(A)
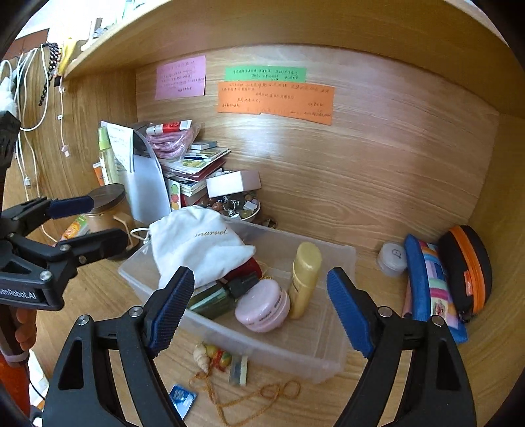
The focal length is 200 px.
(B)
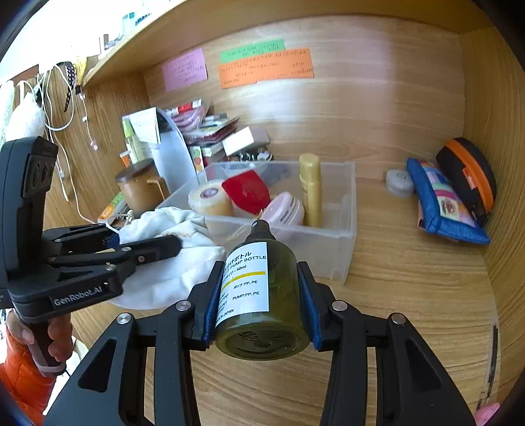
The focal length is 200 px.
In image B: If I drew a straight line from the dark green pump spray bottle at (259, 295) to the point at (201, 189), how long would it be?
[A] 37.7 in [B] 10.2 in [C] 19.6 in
B

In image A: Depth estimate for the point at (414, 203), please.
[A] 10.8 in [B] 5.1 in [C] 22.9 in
A

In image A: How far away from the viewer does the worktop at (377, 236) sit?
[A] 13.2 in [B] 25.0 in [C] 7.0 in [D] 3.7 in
A

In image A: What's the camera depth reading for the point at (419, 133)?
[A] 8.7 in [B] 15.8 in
A

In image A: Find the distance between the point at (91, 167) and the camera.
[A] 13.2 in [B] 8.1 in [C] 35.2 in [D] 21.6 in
A

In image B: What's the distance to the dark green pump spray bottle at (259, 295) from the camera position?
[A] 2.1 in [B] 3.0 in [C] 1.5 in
B

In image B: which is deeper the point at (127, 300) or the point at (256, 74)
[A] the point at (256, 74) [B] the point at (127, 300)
A

